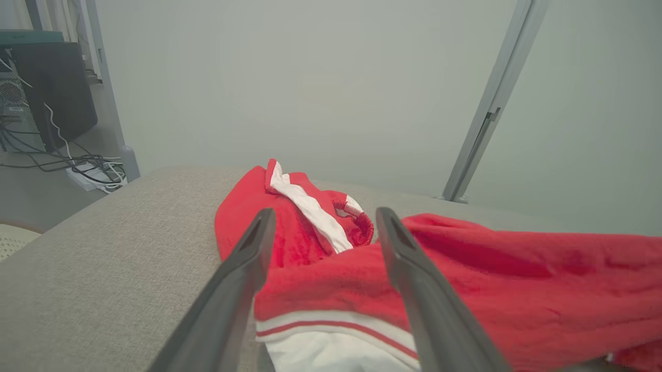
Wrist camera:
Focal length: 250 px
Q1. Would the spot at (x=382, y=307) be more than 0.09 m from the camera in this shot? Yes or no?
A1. Yes.

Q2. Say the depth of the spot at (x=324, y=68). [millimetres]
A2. 598 mm.

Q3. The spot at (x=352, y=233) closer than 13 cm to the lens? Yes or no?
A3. No.

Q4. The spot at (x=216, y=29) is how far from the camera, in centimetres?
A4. The camera is 56.6 cm from the spot at (x=216, y=29).

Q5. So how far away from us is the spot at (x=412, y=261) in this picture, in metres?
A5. About 0.074 m.

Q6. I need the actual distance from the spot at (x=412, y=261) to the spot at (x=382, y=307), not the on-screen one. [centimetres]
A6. Approximately 10.6 cm.

